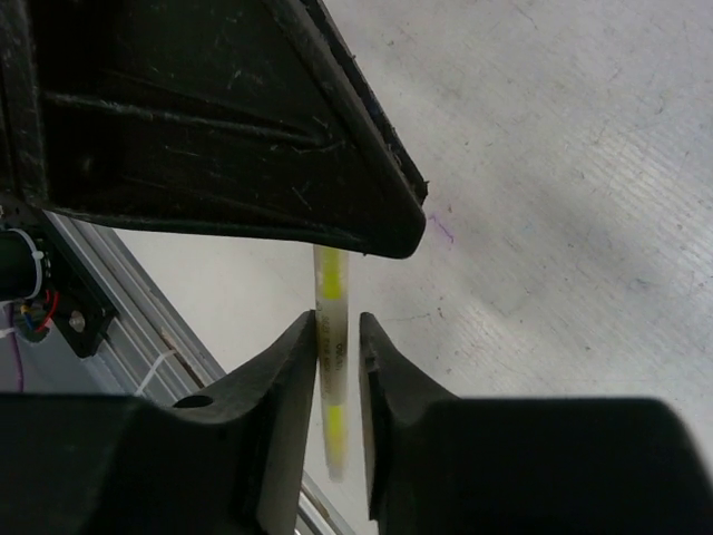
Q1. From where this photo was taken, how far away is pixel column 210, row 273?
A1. 31.9 centimeters

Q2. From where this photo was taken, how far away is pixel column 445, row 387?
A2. 8.7 centimeters

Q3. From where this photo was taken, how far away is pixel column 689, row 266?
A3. 18.8 centimeters

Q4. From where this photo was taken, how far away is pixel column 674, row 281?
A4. 19.1 centimeters

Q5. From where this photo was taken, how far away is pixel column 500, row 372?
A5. 23.2 centimeters

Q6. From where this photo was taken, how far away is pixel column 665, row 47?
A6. 18.1 centimeters

